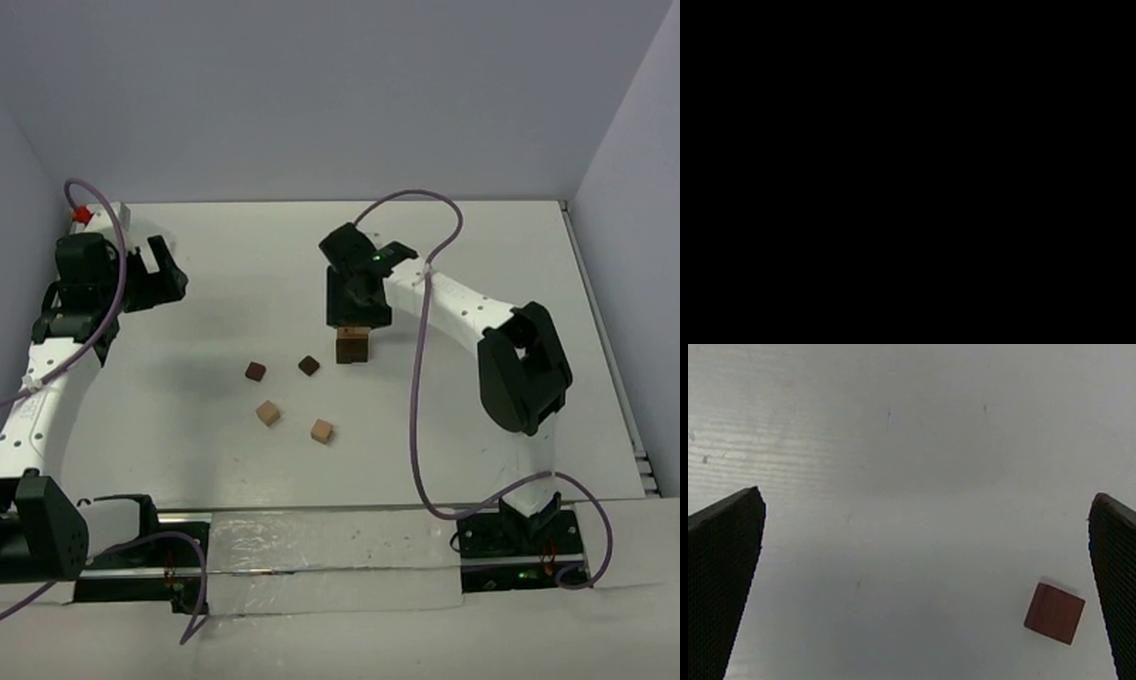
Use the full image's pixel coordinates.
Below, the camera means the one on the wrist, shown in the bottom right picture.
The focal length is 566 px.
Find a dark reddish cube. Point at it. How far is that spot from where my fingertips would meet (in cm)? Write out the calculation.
Where the fingertips would meet: at (922, 499), depth ≈ 14.9 cm
Dark reddish cube: at (1055, 613), depth ≈ 35.3 cm
Forward = object depth − fingertip depth = 35.3 − 14.9 = 20.4 cm
Right of the fingertips ≈ 7.5 cm
Down from the fingertips ≈ 9.5 cm
Distance = √(forward² + right² + down²) = √(20.4² + 7.5² + 9.5²) = 23.7 cm
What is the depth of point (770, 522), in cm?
32.9
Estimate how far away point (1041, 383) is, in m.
0.387
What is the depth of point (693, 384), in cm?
32.8
